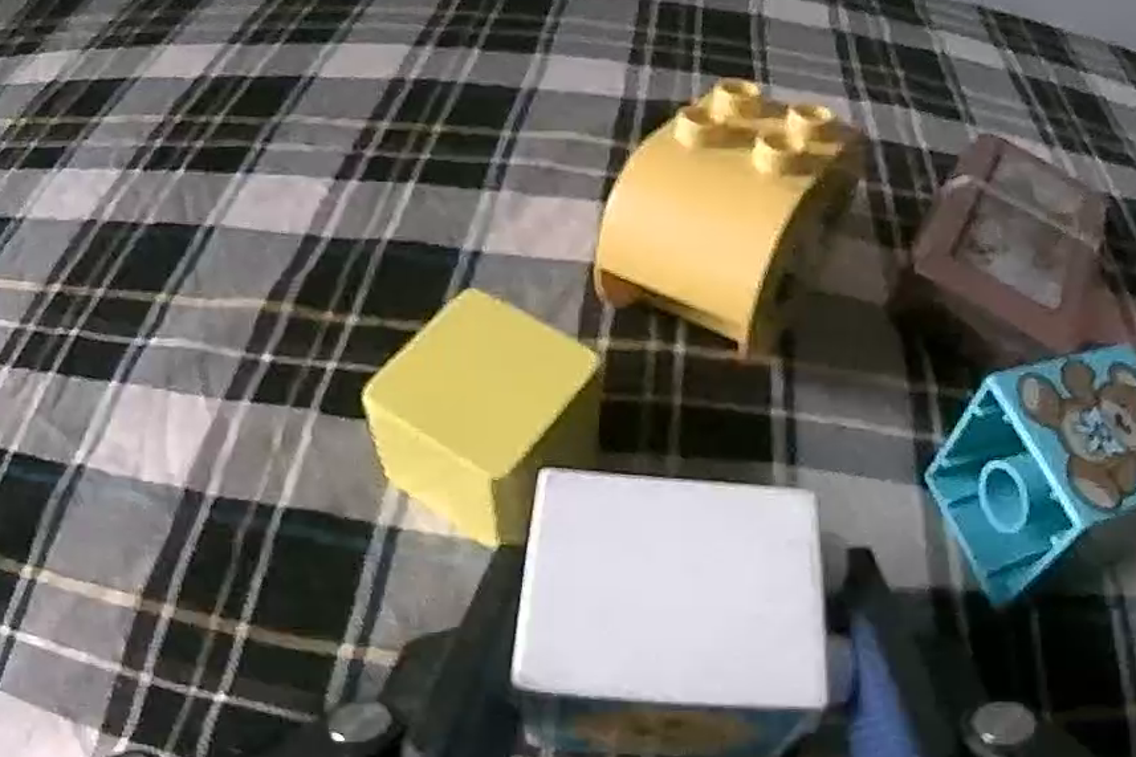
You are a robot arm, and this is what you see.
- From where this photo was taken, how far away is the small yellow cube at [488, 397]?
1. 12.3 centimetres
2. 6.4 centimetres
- 1. 12.3 centimetres
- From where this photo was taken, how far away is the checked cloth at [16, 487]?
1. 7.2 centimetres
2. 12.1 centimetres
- 2. 12.1 centimetres
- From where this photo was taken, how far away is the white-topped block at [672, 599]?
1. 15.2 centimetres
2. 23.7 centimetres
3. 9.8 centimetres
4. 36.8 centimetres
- 3. 9.8 centimetres
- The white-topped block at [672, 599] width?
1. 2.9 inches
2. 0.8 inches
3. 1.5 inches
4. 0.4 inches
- 3. 1.5 inches
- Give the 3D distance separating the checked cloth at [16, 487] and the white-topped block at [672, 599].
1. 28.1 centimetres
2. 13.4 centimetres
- 2. 13.4 centimetres
